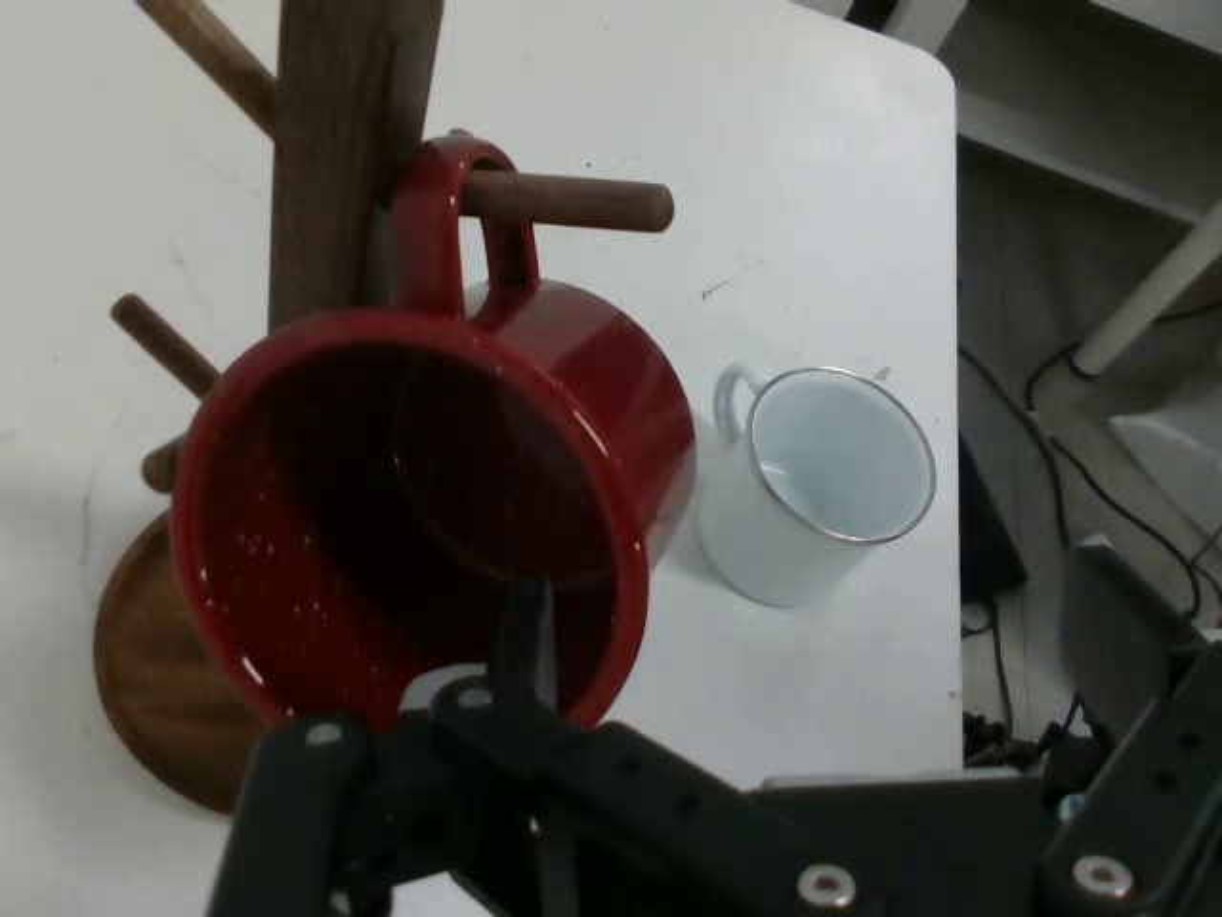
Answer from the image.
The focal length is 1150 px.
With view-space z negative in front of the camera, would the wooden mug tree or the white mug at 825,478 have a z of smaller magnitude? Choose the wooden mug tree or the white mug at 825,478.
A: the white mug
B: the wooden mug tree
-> B
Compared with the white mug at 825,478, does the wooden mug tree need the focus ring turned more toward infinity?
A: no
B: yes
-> A
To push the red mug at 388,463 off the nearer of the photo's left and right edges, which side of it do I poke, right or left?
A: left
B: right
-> B
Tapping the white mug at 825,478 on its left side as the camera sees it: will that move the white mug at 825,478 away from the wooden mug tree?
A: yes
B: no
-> A
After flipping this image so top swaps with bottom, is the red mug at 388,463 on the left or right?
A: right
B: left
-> B
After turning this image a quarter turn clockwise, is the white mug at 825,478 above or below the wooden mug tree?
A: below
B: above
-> A
